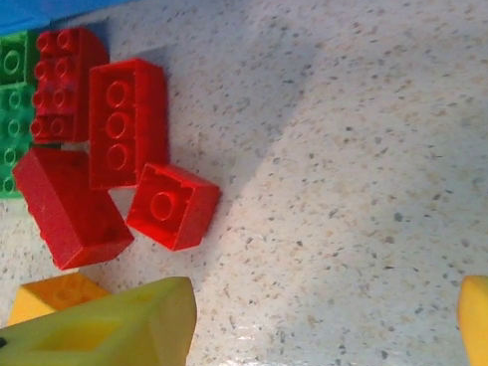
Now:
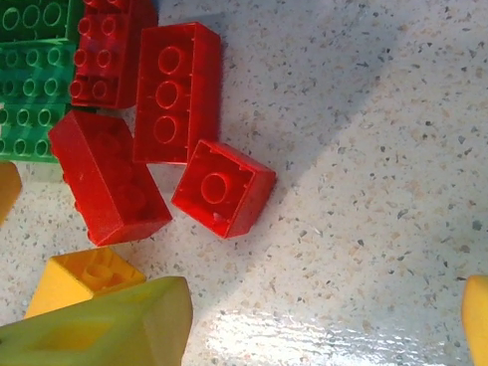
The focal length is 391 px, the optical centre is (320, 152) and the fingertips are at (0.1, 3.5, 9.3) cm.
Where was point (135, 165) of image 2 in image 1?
[96, 193]
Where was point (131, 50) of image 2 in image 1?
[84, 88]
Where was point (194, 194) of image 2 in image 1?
[145, 213]
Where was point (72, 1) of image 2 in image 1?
[28, 48]
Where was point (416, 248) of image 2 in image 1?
[348, 243]
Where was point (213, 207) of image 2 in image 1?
[162, 223]
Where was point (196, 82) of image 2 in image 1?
[140, 111]
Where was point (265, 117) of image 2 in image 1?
[208, 137]
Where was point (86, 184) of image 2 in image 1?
[48, 213]
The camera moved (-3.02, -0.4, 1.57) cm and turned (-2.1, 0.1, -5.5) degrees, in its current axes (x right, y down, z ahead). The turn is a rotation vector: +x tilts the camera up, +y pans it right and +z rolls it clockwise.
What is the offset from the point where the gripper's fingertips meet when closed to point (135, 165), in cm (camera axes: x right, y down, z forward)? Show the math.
Same point in image 1: (96, 193)
Lens distortion: small
With the camera's turn undone = (96, 193) rotated by (2.1, -0.1, 5.5) degrees = (93, 157)
Parallax in x = 93 - 135 = -42 px
Pixels from centre = 93 - 320 = -227 px
Depth = (focal length * move right - pixels from centre * move ahead) / parallax = (391 * (-3.02) - (-227) * 1.57) / (-42) = (-1180.82 - (-356.39)) / (-42) = -824.43 / (-42) = 19.6 cm
Right of the camera = (x - centre x) * depth / focal length = (135 - 320) * 19.6 / 391 = -9.3 cm
Down from the camera = (y - centre y) * depth / focal length = (165 - 152) * 19.6 / 391 = 0.7 cm
Offset = (right, down, depth) - fingertips = (-9.3, 0.7, 19.6) - (0.1, 3.5, 9.3) = (-9.4, -2.8, 10.3) cm
Between the fingers? no
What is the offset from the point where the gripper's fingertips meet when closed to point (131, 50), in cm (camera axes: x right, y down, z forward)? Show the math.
Same point in image 1: (84, 88)
Lens distortion: small
With the camera's turn undone = (84, 88) rotated by (2.1, -0.1, 5.5) degrees = (89, 51)
Parallax in x = 89 - 131 = -42 px
Pixels from centre = 89 - 320 = -231 px
Depth = (focal length * move right - pixels from centre * move ahead) / parallax = (391 * (-3.02) - (-231) * 1.57) / (-42) = (-1180.82 - (-362.67)) / (-42) = -818.15 / (-42) = 19.5 cm
Right of the camera = (x - centre x) * depth / focal length = (131 - 320) * 19.5 / 391 = -9.4 cm
Down from the camera = (y - centre y) * depth / focal length = (50 - 152) * 19.5 / 391 = -5.1 cm
Offset = (right, down, depth) - fingertips = (-9.4, -5.1, 19.5) - (0.1, 3.5, 9.3) = (-9.5, -8.6, 10.2) cm
Between the fingers? no
